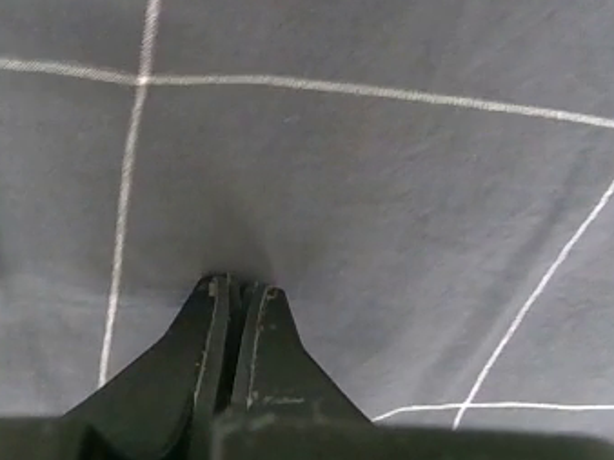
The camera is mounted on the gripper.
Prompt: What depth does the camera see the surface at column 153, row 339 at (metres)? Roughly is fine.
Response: Along the camera's viewing axis, the surface at column 153, row 339 is 0.15 m out.

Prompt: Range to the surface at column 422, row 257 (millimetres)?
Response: The surface at column 422, row 257 sits 155 mm from the camera.

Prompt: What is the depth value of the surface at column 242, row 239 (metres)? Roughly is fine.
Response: The surface at column 242, row 239 is at a depth of 0.14 m.

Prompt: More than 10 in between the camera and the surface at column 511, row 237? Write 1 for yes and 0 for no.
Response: 0

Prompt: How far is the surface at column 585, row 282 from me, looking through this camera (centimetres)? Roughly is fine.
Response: Along the camera's viewing axis, the surface at column 585, row 282 is 17 cm out.

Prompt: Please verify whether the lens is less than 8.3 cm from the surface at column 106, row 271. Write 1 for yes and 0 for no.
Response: 0

